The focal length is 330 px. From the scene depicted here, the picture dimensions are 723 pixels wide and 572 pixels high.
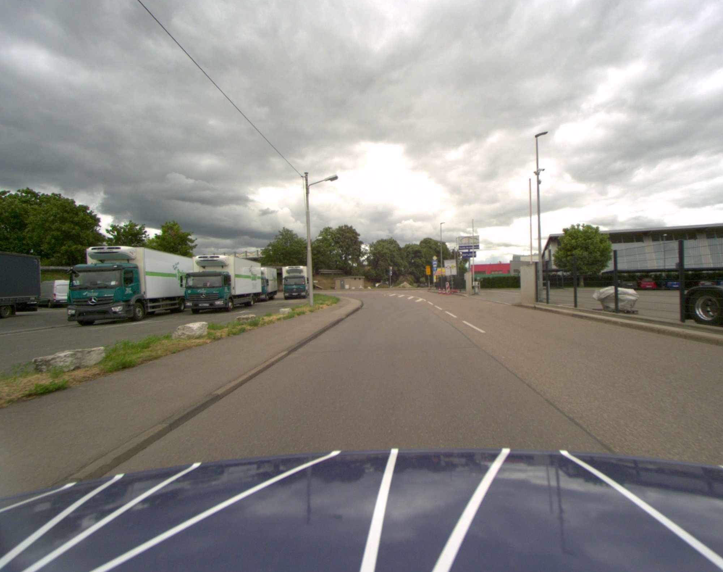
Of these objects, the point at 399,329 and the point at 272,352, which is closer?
the point at 272,352

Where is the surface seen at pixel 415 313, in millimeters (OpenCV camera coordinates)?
(2971, 1445, 17120)

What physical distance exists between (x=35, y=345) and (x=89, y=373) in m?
7.80

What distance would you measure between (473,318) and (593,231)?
3869 cm

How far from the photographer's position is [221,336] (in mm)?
10405

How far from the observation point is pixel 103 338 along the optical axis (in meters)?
12.8

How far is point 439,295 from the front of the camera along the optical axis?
103 ft

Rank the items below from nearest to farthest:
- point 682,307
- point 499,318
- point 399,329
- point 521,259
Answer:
point 682,307
point 399,329
point 499,318
point 521,259

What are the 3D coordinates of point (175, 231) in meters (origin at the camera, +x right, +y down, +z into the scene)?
(-28.57, -8.59, 55.35)

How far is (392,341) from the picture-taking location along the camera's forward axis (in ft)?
30.1

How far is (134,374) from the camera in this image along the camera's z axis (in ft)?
21.4

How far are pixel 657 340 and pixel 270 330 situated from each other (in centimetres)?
1121

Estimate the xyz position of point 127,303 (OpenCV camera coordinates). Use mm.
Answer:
(-11585, 860, 18067)

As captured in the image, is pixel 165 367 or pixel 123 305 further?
pixel 123 305

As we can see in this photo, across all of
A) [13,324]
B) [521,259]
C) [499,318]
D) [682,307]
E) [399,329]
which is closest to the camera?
[682,307]

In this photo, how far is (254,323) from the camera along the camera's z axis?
11.8 meters

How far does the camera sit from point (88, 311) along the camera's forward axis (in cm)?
1709

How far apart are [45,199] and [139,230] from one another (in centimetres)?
1142

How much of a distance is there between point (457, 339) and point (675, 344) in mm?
4935

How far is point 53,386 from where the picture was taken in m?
5.54

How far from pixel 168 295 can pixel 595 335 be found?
75.0 feet

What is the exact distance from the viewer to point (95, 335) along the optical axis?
1411cm

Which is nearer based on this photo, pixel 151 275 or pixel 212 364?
pixel 212 364
